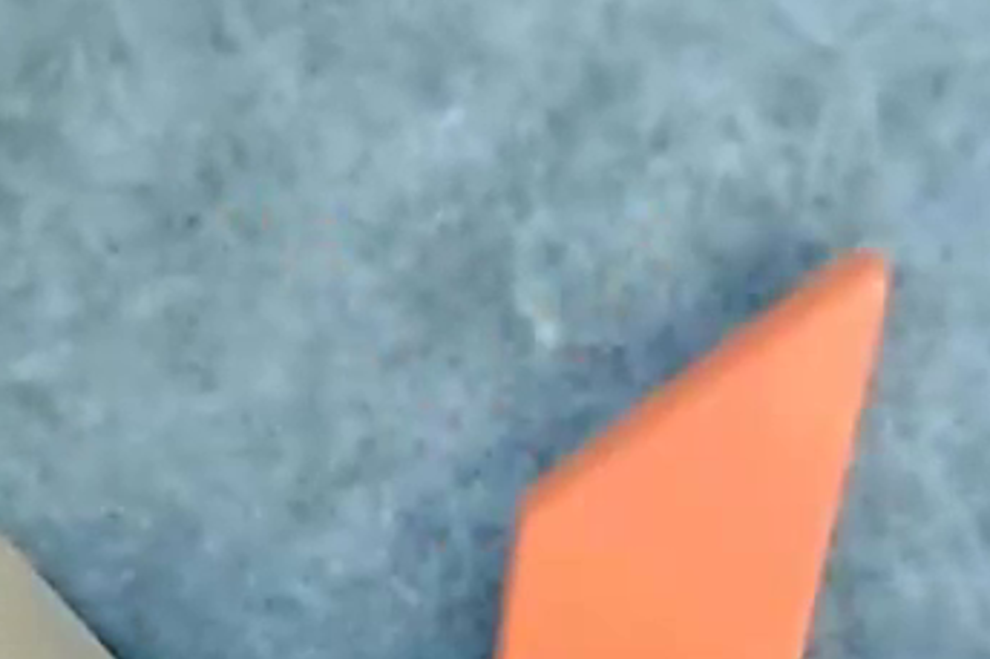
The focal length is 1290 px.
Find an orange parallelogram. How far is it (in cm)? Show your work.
Pixel: (669, 551)
Opposite edges: (510, 578), (801, 647)
Size in the image = √((801 - 510)² + (647 - 578)²) = 299 px
True size ≈ 2.5 cm
Depth = focal length × true size / size in the image = 1290 × 2.5 / 299 = 10.8 cm
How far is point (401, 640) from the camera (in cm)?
12.1
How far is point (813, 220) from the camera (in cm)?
10.6
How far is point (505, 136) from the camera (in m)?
0.11
